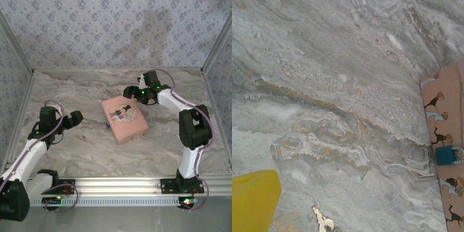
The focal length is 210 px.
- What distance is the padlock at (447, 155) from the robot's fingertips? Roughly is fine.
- I estimate 211 millimetres.
